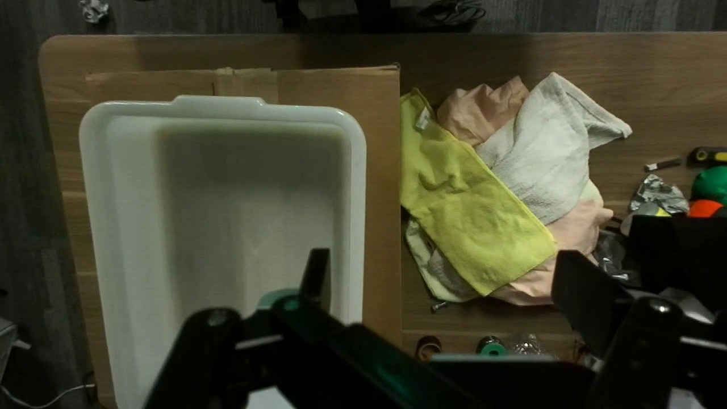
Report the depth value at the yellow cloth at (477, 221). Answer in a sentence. From the viewpoint of this photo, the yellow cloth at (477, 221) is 69.5 cm away.
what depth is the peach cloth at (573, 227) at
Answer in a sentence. The camera's distance to the peach cloth at (573, 227) comes out to 67.3 cm.
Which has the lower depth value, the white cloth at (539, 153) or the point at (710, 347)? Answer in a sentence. Of the white cloth at (539, 153) and the point at (710, 347), the shallower in depth is the point at (710, 347).
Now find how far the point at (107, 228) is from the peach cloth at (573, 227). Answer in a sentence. The peach cloth at (573, 227) and the point at (107, 228) are 64.9 cm apart.
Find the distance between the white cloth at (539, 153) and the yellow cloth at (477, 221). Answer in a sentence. The white cloth at (539, 153) and the yellow cloth at (477, 221) are 15.3 cm apart.
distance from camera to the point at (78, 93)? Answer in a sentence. From where the picture was taken, the point at (78, 93) is about 73.9 cm away.
